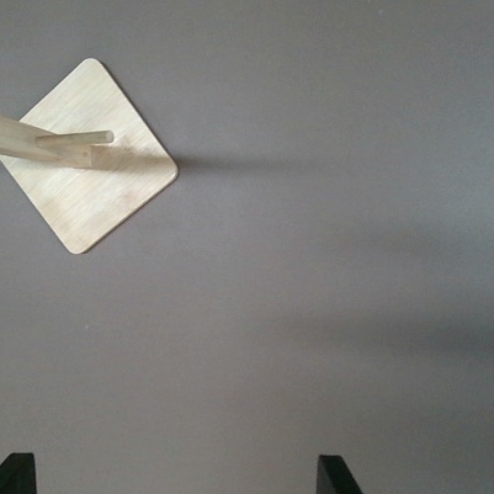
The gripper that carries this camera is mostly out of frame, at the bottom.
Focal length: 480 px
Q1. Is the wooden stand located at (83,154) located on the left relative to the gripper in this image? Yes or no?
A1. yes

Q2. The wooden stand located at (83,154): how far in front of the fingers, along the direction the hand points? Use a full sentence.
A2. Projected onto the approach axis, the distance from the fingertips to the wooden stand located at (83,154) comes to 360 mm.

